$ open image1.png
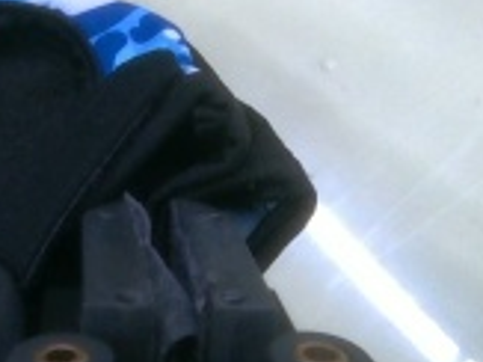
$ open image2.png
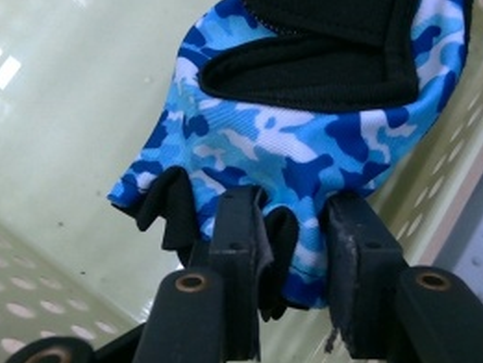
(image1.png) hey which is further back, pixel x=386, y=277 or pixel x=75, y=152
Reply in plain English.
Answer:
Between pixel x=75, y=152 and pixel x=386, y=277, the one that lies farther from the camera is pixel x=386, y=277.
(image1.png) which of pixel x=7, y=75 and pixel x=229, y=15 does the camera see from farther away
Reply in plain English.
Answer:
When pixel x=7, y=75 and pixel x=229, y=15 are compared by camera distance, the farther is pixel x=229, y=15.
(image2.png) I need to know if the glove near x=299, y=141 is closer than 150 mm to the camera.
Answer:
yes
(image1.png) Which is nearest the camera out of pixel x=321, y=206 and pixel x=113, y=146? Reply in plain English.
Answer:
Out of pixel x=321, y=206 and pixel x=113, y=146, closest to the camera is pixel x=113, y=146.
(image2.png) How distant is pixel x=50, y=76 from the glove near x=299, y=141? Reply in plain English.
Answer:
A string stretched from the glove near x=299, y=141 to pixel x=50, y=76 would measure 172 mm.
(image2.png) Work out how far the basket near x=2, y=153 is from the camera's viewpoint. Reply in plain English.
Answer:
Looking through the camera, the basket near x=2, y=153 is about 201 mm away.
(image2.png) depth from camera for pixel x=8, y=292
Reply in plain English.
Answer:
The estimated depth of pixel x=8, y=292 from the camera is 131 mm.
